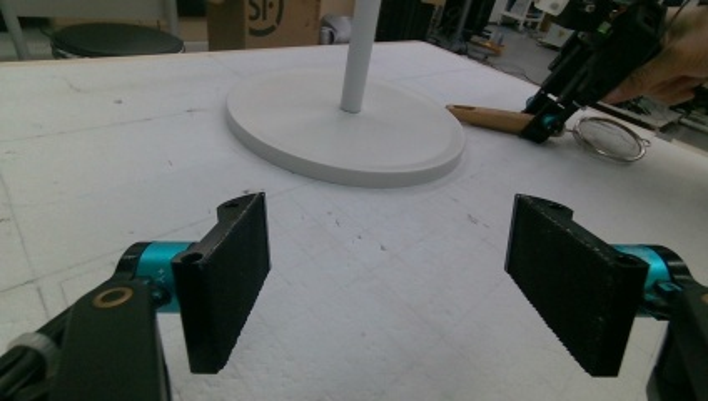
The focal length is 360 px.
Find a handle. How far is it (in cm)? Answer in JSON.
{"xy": [488, 119], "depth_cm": 39.4}
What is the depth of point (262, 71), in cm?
42.9
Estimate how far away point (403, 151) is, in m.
0.289
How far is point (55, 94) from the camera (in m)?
0.291
